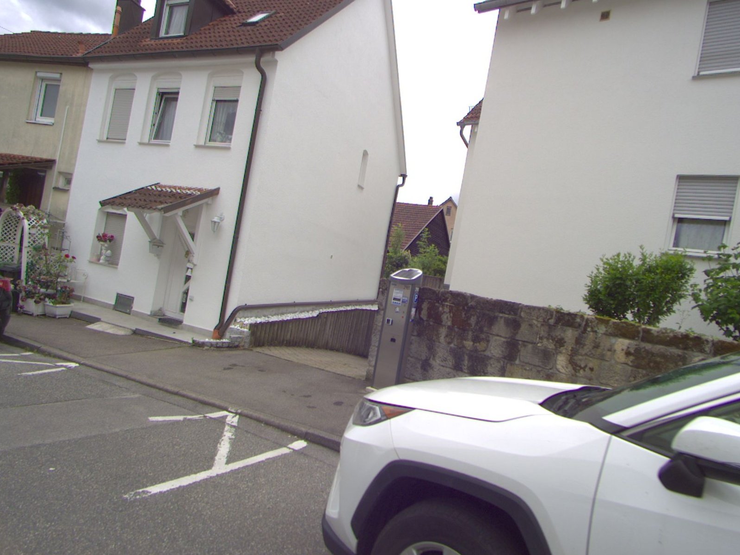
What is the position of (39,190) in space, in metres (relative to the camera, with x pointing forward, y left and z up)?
(12.72, 8.92, 2.24)

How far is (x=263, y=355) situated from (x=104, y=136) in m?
7.56

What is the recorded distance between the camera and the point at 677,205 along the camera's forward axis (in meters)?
7.16

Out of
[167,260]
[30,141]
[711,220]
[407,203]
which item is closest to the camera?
[711,220]

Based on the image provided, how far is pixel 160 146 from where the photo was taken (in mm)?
10724

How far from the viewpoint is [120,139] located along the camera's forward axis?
11.6 meters

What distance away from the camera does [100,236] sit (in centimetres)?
1158

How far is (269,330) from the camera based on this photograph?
941cm

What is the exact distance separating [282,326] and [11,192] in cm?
915

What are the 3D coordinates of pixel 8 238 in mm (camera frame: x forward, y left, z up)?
(10144, 7773, 791)

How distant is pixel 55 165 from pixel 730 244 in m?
14.8

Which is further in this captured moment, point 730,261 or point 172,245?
point 172,245

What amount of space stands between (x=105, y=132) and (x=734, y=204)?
44.1 ft

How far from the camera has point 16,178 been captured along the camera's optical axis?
12663 mm

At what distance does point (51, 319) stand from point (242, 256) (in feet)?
13.3

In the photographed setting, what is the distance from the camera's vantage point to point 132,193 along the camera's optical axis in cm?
1001

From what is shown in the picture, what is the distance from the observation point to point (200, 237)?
9910mm

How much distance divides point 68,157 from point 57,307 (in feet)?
15.1

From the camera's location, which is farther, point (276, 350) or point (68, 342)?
point (276, 350)

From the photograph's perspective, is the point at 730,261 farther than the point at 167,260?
No

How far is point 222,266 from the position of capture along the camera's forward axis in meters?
9.60

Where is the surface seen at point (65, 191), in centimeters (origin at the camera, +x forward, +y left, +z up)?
(1200, 776, 210)

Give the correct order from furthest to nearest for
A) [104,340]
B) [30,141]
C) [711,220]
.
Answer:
[30,141], [104,340], [711,220]
